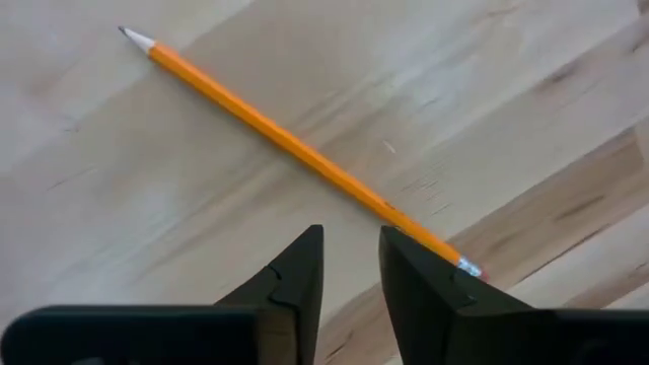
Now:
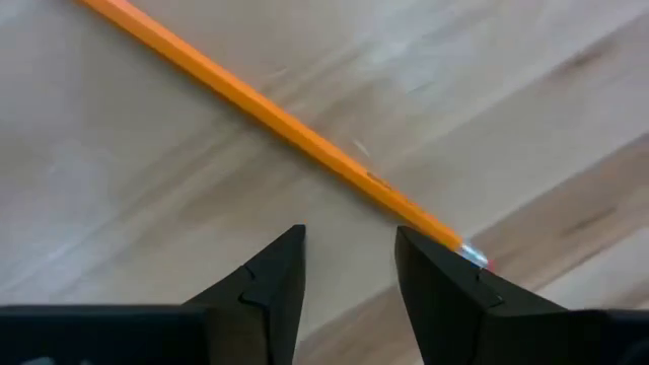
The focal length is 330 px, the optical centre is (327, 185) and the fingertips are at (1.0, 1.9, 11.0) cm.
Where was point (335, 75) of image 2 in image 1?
[367, 95]
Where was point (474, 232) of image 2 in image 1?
[479, 217]
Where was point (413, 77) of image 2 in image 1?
[425, 95]
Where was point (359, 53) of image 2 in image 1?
[385, 78]
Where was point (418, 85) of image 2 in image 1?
[429, 101]
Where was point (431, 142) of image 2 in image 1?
[440, 144]
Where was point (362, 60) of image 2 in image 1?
[387, 83]
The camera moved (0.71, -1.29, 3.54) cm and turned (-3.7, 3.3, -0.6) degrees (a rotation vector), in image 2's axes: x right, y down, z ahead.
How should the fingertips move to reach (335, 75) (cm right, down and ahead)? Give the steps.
Match in image 1: (367, 95)
Lens distortion: small
Without the rotation = (367, 95) rotated by (3.7, -3.3, 0.6) degrees = (349, 73)
Disparity in x = 349 - 335 = 14 px
Pixels from centre = 349 - 327 = 22 px
Depth = (focal length · move right - pixels from centre · move ahead) / disparity = (330 · 0.71 - 22 · 3.54) / 14 = (234.3 - 77.88) / 14 = 156.42 / 14 = 11.2 cm
Right of the camera = (x - centre x) · depth / focal length = (335 - 327) · 11.2 / 330 = 0.3 cm
Down from the camera = (y - centre y) · depth / focal length = (75 - 185) · 11.2 / 330 = -3.7 cm
From the fingertips = (right, down, depth) - fingertips = (0.3, -3.7, 11.2) - (1.0, 1.9, 11.0) = (-0.7, -5.6, 0.2) cm
If I closed now, would that point be between the fingertips? no
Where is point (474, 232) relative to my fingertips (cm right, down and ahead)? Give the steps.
Match in image 1: (479, 217)
Lens distortion: small
Without the rotation = (479, 217) rotated by (3.7, -3.3, 0.6) degrees = (456, 197)
Disparity in y = 197 - 232 = -35 px
Pixels from centre = 197 - 185 = 12 px
Depth = (focal length · move down - pixels from centre · move ahead) / disparity = (330 · (-1.29) - 12 · 3.54) / (-35) = (-425.7 - 42.48) / (-35) = -468.18 / (-35) = 13.4 cm
Right of the camera = (x - centre x) · depth / focal length = (474 - 327) · 13.4 / 330 = 6.0 cm
Down from the camera = (y - centre y) · depth / focal length = (232 - 185) · 13.4 / 330 = 1.9 cm
From the fingertips = (right, down, depth) - fingertips = (6.0, 1.9, 13.4) - (1.0, 1.9, 11.0) = (5.0, 0.0, 2.4) cm
If I closed now, would that point be between the fingertips? no
